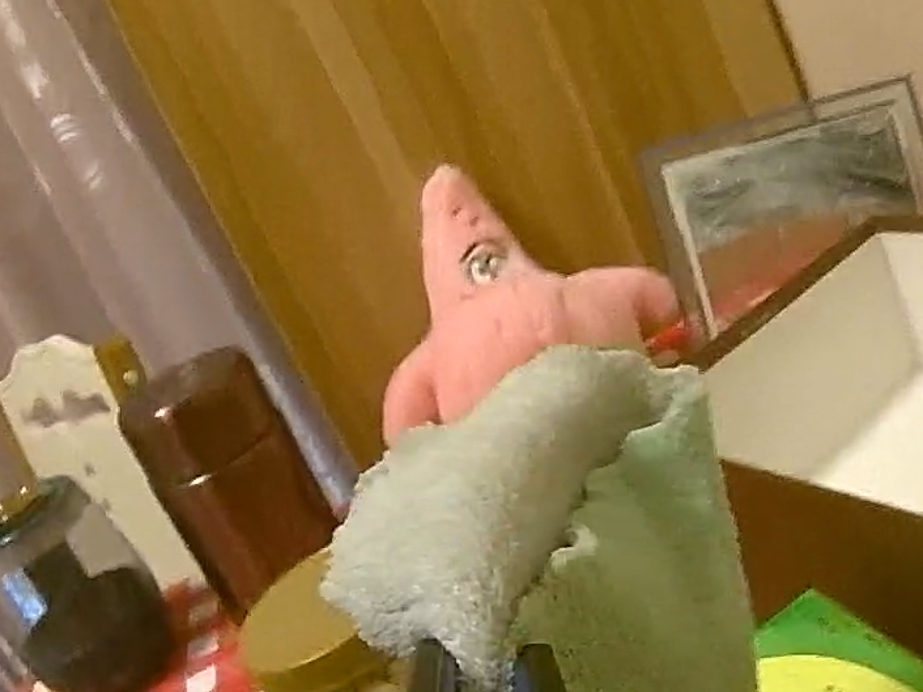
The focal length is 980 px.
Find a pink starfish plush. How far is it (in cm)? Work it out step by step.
Location: (501, 310)
Opposite edges: (429, 305), (644, 344)
Span in pixels = √((644 − 429)² + (344 − 305)²) = 219 px
True span ≈ 16.4 cm
Distance from the camera = focal length × true span ÷ span in pixels = 980 × 16.4 ÷ 219 = 73.4 cm
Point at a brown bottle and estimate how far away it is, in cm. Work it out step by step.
Location: (204, 428)
Opposite edges: (168, 513), (295, 443)
Span in pixels = √((295 − 168)² + (513 − 443)²) = 145 px
True span ≈ 10.5 cm
Distance from the camera = focal length × true span ÷ span in pixels = 980 × 10.5 ÷ 145 = 71.0 cm
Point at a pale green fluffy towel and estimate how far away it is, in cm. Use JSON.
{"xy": [647, 576], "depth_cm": 15.1}
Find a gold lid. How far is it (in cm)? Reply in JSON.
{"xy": [298, 646], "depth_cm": 41.4}
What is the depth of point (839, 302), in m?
0.56
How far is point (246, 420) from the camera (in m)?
0.66
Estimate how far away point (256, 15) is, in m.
0.70
